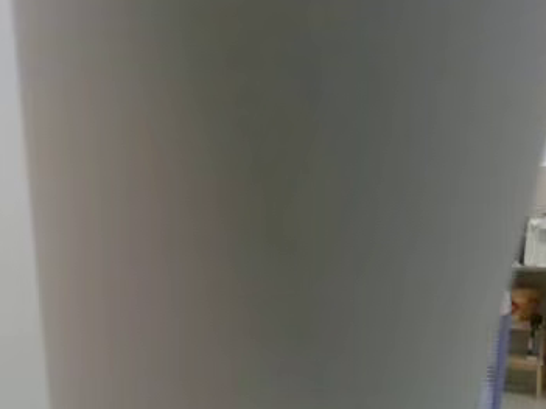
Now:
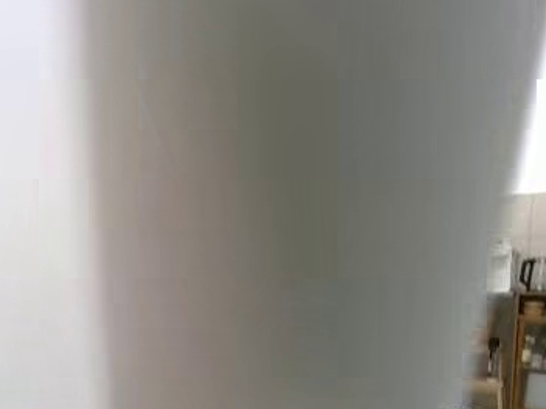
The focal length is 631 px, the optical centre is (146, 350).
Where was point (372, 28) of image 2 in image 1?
out of view
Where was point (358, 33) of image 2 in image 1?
out of view
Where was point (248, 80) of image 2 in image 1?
out of view
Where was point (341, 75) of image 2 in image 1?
out of view
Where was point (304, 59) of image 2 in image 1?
out of view
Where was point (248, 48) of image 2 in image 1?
out of view
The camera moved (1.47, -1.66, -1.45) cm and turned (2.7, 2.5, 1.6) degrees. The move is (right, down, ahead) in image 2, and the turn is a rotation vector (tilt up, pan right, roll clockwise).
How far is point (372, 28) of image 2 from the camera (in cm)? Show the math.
Same point in image 1: out of view, so can't triangulate
Estimated depth ≈ 5.9 cm
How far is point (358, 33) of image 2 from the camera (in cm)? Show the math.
Same point in image 1: out of view, so can't triangulate
Estimated depth ≈ 5.9 cm
